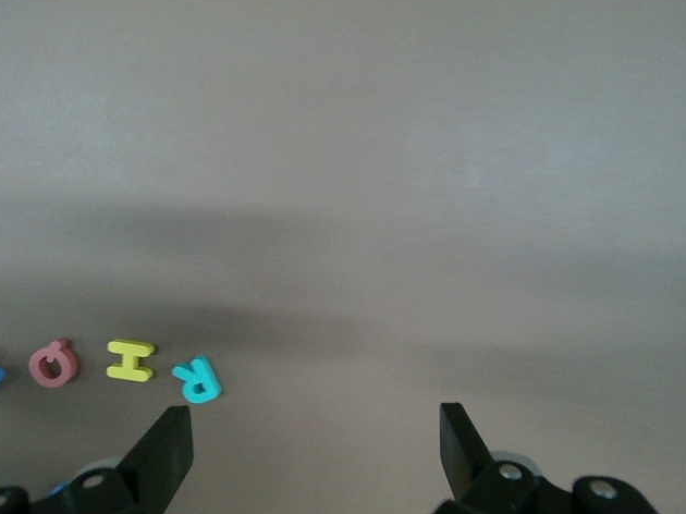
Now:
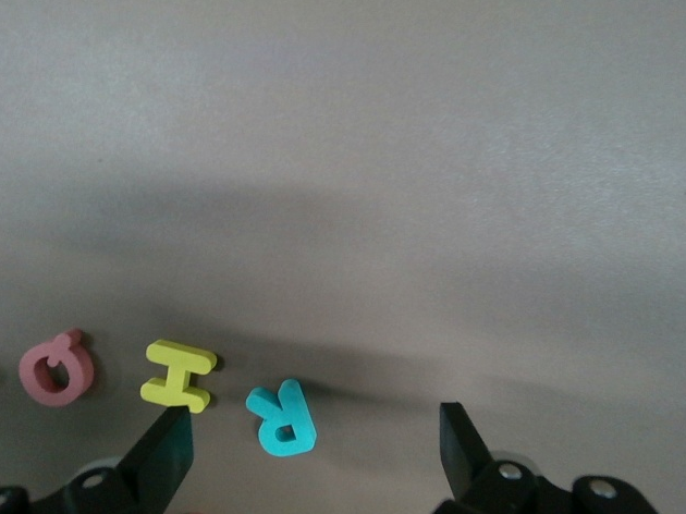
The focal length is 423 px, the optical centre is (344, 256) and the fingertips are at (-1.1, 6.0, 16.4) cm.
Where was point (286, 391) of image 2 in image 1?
[196, 362]
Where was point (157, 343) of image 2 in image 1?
[114, 341]
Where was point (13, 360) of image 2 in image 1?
[25, 360]
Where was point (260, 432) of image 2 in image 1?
[183, 389]
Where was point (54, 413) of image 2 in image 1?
[52, 392]
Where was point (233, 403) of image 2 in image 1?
[167, 373]
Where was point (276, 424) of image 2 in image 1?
[192, 383]
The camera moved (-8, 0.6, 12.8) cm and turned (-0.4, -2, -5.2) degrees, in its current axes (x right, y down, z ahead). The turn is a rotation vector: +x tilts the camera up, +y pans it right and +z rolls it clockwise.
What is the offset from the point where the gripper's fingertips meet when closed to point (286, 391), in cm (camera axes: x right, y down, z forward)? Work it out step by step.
In image 1: (196, 362)
Lens distortion: small
With the camera's turn undone = (196, 362) rotated by (0.4, 2, 5.2) degrees = (204, 345)
Shift in x = 204 - 286 = -82 px
Pixels from centre = 204 - 344 = -140 px
Depth = (focal length · move right - pixels from centre · move ahead) / shift = (423 · (-8) - (-140) · 12.8) / (-82) = (-3384 - (-1792)) / (-82) = -1592 / (-82) = 19.4 cm
Right of the camera = (x - centre x) · depth / focal length = (286 - 344) · 19.4 / 423 = -2.7 cm
Down from the camera = (y - centre y) · depth / focal length = (391 - 256) · 19.4 / 423 = 6.2 cm
From the fingertips = (right, down, depth) - fingertips = (-2.7, 6.2, 19.4) - (-1.1, 6.0, 16.4) = (-1.6, 0.2, 3.0) cm
Between the fingers? no
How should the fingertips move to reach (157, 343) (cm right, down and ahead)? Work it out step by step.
In image 1: (114, 341)
Lens distortion: small
With the camera's turn undone = (114, 341) rotated by (0.4, 2, 5.2) degrees = (127, 316)
Shift in x = 127 - 157 = -30 px
Pixels from centre = 127 - 344 = -217 px
Depth = (focal length · move right - pixels from centre · move ahead) / shift = (423 · (-8) - (-217) · 12.8) / (-30) = (-3384 - (-2777.6)) / (-30) = -606.4 / (-30) = 20.2 cm
Right of the camera = (x - centre x) · depth / focal length = (157 - 344) · 20.2 / 423 = -8.9 cm
Down from the camera = (y - centre y) · depth / focal length = (343 - 256) · 20.2 / 423 = 4.2 cm
From the fingertips = (right, down, depth) - fingertips = (-8.9, 4.2, 20.2) - (-1.1, 6.0, 16.4) = (-7.8, -1.8, 3.8) cm
Between the fingers? no
